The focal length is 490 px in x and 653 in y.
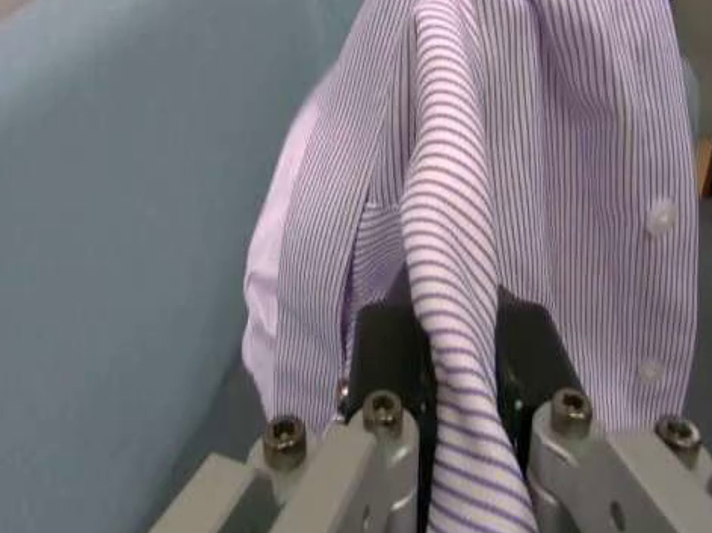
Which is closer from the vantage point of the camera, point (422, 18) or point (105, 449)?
point (422, 18)

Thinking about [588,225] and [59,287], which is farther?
[59,287]

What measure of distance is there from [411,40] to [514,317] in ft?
0.24

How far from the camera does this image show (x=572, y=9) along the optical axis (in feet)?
0.52

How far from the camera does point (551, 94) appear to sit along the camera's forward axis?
0.552 feet

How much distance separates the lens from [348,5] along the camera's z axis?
0.81 meters

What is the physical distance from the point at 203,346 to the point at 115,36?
0.31 metres

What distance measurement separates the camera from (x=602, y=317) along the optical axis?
6.99 inches

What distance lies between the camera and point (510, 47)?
15.9 centimetres

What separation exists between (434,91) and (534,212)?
0.06 meters

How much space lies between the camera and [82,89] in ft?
1.78

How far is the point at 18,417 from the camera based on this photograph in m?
0.50

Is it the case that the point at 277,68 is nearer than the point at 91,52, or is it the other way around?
the point at 91,52

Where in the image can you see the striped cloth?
(498, 180)

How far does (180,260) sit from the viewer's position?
0.66m

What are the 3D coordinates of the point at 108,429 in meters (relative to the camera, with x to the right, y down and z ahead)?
(-0.287, 0.143, 0.584)

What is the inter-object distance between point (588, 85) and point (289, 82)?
698 mm

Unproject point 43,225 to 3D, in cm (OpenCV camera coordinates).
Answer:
(-31.0, -3.0, 51.3)
